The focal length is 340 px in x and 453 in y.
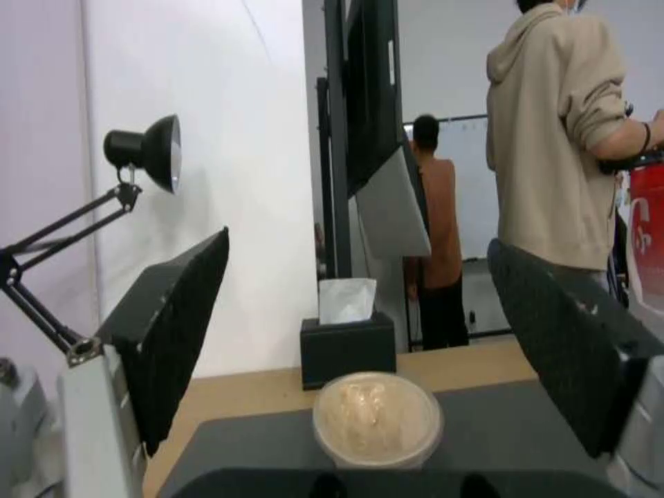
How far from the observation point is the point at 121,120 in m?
0.823

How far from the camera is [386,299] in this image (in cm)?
303.0

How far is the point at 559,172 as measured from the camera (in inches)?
44.23

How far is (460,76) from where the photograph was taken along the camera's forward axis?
10.180 ft

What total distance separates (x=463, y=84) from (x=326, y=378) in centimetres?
300.9

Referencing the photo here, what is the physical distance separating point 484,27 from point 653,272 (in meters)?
3.180

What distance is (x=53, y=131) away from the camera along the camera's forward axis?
76.8cm

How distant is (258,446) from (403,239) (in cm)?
163.3

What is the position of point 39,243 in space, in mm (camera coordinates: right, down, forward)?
(-547, -7, 626)

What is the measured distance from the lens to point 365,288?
773mm

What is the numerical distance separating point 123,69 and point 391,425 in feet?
2.825

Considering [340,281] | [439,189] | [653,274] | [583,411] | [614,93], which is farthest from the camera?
[439,189]

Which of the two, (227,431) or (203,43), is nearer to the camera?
(227,431)

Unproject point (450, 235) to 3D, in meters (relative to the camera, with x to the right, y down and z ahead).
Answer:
(0.916, -0.077, 2.563)

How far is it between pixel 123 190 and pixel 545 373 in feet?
2.442

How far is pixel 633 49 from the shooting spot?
3127 millimetres

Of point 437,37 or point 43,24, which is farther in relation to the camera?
point 437,37

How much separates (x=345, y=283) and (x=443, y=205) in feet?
6.392

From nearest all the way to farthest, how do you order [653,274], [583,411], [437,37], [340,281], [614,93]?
[583,411], [653,274], [340,281], [614,93], [437,37]

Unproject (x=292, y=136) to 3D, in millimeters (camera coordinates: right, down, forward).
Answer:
(-97, -214, 854)

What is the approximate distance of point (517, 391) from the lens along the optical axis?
24.77 inches

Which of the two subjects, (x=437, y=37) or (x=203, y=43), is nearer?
(x=203, y=43)

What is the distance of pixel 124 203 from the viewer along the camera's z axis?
2.175 feet
